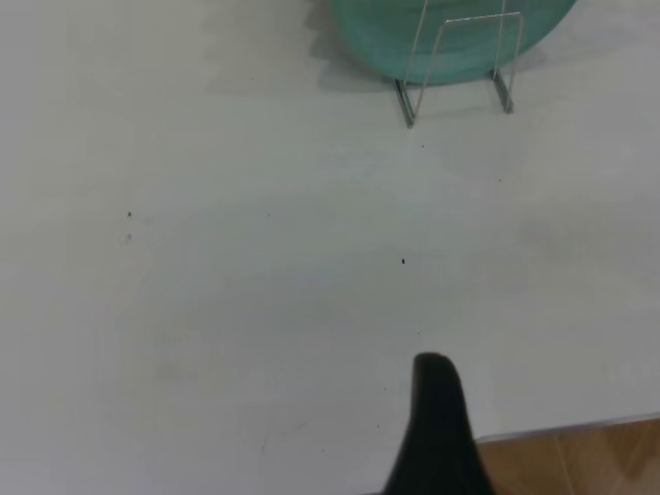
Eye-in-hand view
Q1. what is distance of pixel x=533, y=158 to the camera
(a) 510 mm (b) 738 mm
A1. a

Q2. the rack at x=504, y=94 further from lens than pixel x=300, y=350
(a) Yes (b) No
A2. a

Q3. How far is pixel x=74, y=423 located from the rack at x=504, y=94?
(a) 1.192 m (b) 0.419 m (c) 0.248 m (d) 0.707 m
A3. b

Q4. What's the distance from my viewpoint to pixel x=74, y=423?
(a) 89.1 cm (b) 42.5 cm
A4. b

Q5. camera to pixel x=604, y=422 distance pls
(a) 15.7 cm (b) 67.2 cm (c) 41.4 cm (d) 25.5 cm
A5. c

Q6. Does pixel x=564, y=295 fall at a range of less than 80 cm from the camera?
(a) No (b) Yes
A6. b

